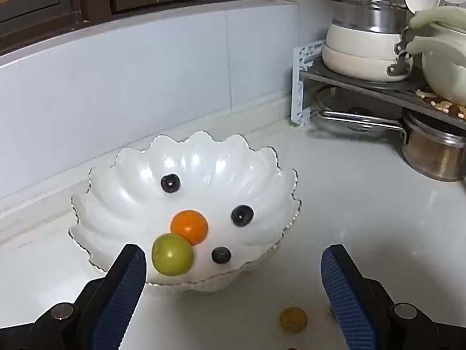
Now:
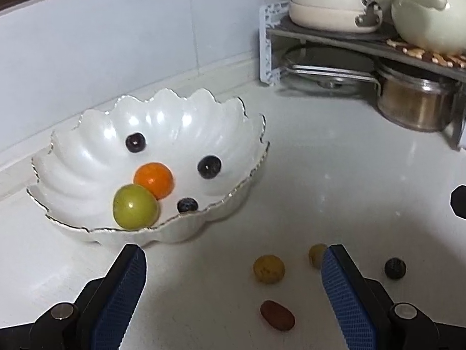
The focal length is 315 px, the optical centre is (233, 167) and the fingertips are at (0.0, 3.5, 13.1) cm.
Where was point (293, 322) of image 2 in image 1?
out of view
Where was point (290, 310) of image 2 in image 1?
out of view
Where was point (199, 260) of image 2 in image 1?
[230, 308]
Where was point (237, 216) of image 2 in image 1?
[266, 268]
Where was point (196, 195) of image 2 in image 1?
[229, 244]
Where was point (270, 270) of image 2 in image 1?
[295, 321]
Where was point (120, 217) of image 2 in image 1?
[159, 265]
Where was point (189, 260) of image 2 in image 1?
[221, 308]
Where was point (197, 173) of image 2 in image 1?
[230, 221]
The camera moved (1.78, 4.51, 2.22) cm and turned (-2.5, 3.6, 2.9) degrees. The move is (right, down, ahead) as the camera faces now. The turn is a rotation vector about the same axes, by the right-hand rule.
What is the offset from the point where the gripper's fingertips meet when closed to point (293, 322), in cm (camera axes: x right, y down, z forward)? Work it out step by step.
In image 1: out of view, so can't triangulate
Depth: about 22.6 cm
Right of the camera: about 4.8 cm
Down from the camera: about 12.4 cm
From the fingertips = (right, down, depth) - fingertips = (4.8, 12.4, 22.6) - (0.0, 3.5, 13.1) = (4.8, 8.9, 9.5) cm
Between the fingers? no
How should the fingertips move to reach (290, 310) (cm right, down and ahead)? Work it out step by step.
In image 1: out of view, so can't triangulate
Depth: about 24.4 cm
Right of the camera: about 4.8 cm
Down from the camera: about 12.1 cm
From the fingertips = (right, down, depth) - fingertips = (4.8, 12.1, 24.4) - (0.0, 3.5, 13.1) = (4.8, 8.6, 11.3) cm
Between the fingers? no
